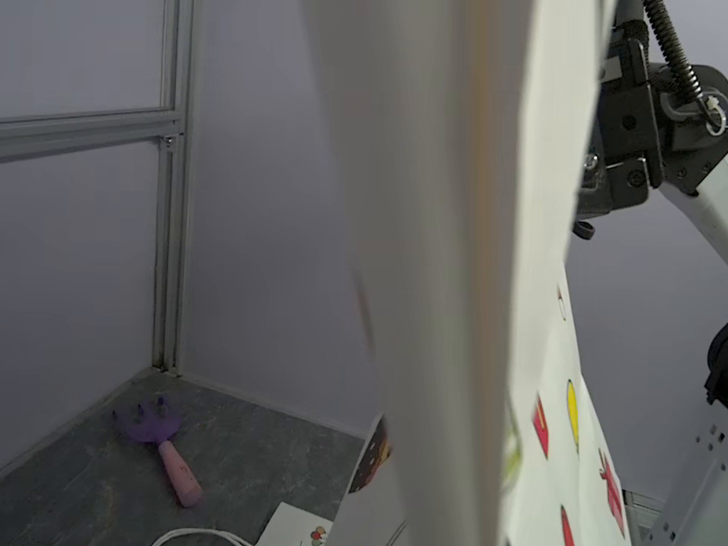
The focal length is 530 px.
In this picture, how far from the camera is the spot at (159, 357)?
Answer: 967 millimeters
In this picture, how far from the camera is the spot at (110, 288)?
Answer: 831 millimeters
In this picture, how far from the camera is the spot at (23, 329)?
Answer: 718 millimeters
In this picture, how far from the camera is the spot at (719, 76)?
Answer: 264 millimeters
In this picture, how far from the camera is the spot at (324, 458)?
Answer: 802 millimeters
